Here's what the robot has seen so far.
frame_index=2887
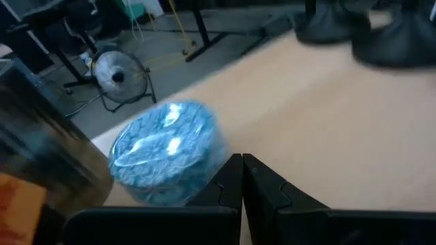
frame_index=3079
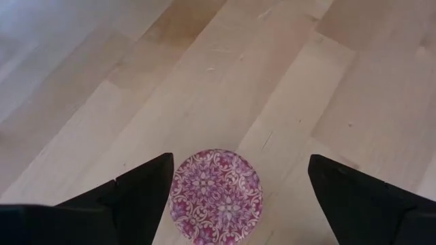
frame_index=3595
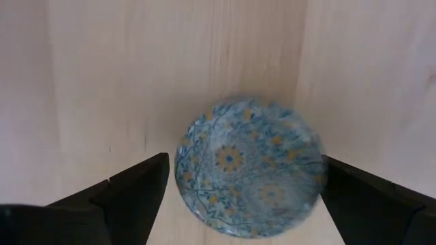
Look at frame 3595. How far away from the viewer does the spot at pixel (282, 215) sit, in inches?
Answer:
approx. 3.7 inches
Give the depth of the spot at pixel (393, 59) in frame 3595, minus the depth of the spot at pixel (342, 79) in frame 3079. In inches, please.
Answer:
-3.8 inches
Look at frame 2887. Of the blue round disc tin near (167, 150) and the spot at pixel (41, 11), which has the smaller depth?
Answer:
the blue round disc tin near (167, 150)
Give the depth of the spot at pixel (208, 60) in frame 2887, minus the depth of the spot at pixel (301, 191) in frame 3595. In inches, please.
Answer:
96.2 inches
